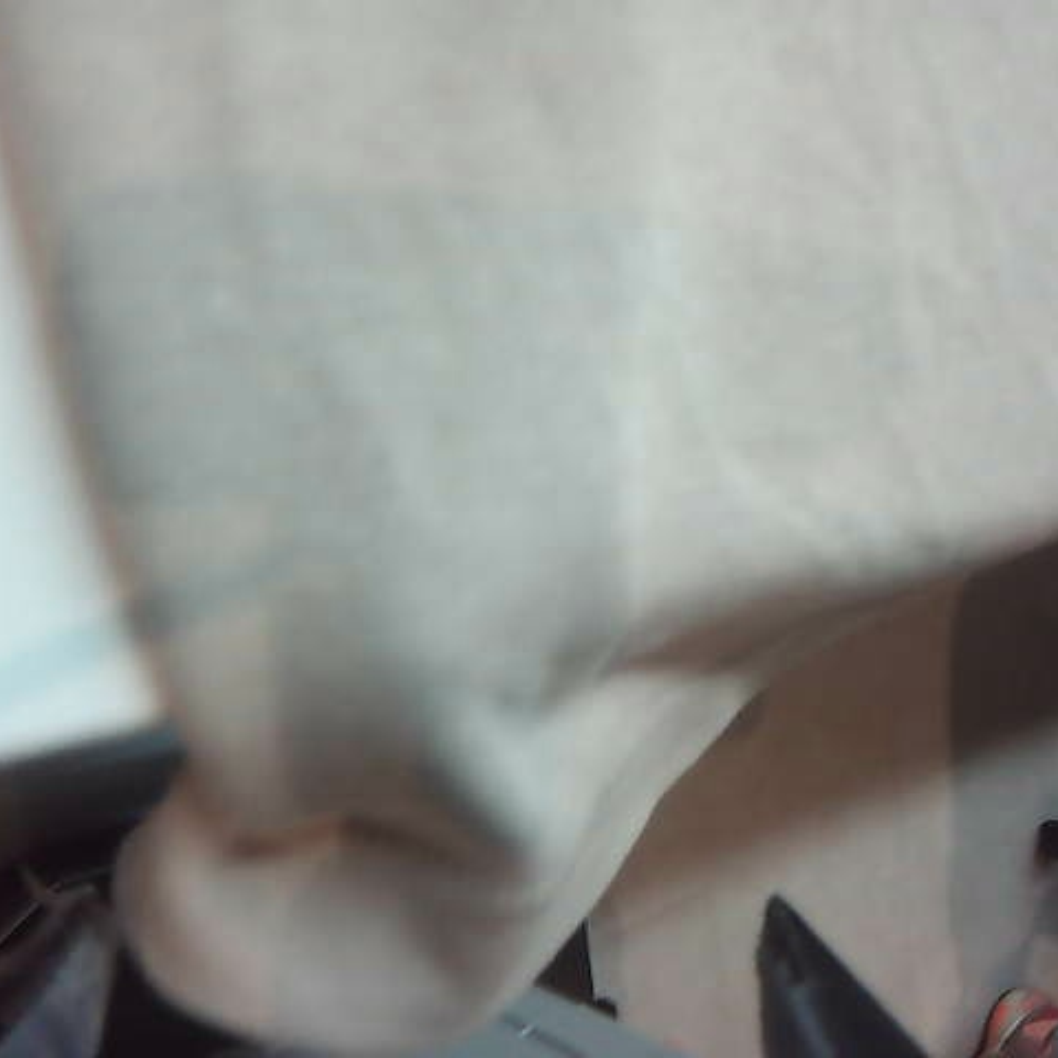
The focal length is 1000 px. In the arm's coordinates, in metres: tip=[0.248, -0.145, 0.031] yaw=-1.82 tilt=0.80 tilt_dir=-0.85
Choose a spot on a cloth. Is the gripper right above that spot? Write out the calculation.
Cloth: pixel (536, 358)
Going straight down, the gripper lands at: (352, 889)
Gap right in the picture: about 0.012 m
Gap up in the picture: about 0.059 m
Picture right, in the arm's axes = (cos(yaw), sin(yaw)) = (cos(-1.82), sin(-1.82)) = (-0.247, -0.969)
Picture up, in the arm's axes = (-sin(yaw), cos(yaw)) = (0.969, -0.247)
Move = gap right * picture right + gap up * picture up = 0.012 * (-0.247, -0.969) + 0.059 * (0.969, -0.247) = (0.054, -0.026) m
Goal = tip + move = (0.248, -0.145) + (0.054, -0.026) = (0.302, -0.171) m
Distance to move = sqrt(0.054^2 + (-0.026)^2) = 0.060 m
Lined up (within 0.02 m)? 0.060 >= 0.02, so no
